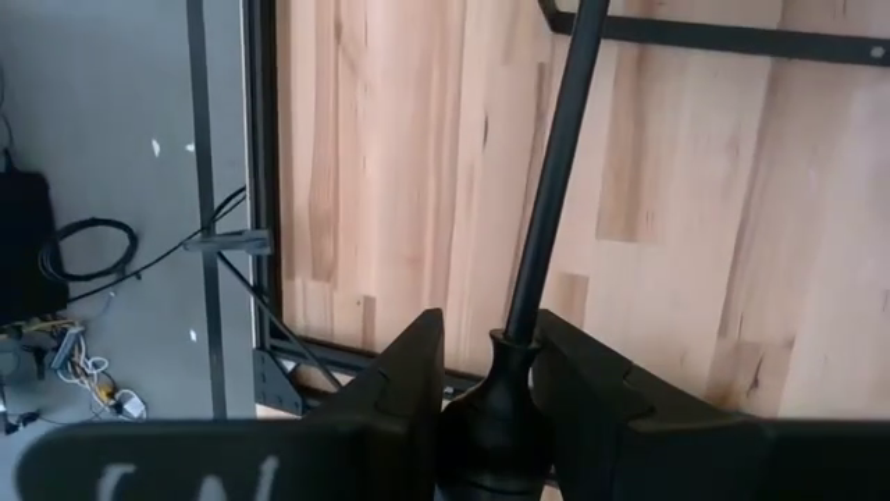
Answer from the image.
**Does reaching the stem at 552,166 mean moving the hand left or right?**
Right.

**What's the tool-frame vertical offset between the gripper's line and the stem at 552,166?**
Up: 1.6 in.

